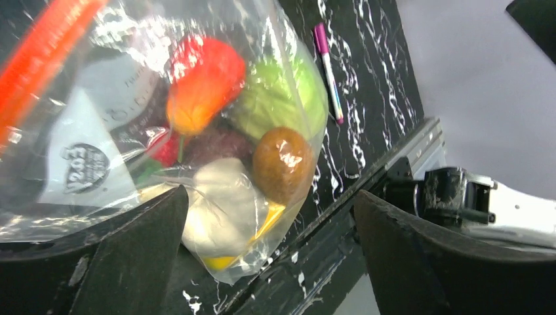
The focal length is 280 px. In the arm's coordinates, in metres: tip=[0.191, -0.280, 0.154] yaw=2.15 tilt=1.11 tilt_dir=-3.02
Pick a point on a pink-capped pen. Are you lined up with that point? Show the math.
Pink-capped pen: at (321, 39)
Going straight down, the gripper lands at: (192, 190)
Gap right in the image ≈ 0.206 m
Gap up in the image ≈ 0.202 m
Image right, in the arm's axes = (cos(yaw), sin(yaw)) = (cos(2.15), sin(2.15)) = (-0.547, 0.837)
Image up, in the arm's axes = (-sin(yaw), cos(yaw)) = (-0.837, -0.547)
Move = gap right * image right + gap up * image up = 0.206 * (-0.547, 0.837) + 0.202 * (-0.837, -0.547) = (-0.282, 0.062) m
Target = tip + move = (0.191, -0.280) + (-0.282, 0.062) = (-0.091, -0.218) m
Distance to move = sqrt((-0.282)^2 + 0.062^2) = 0.289 m
Lined up (within 0.02 m)? 0.289 >= 0.02, so no
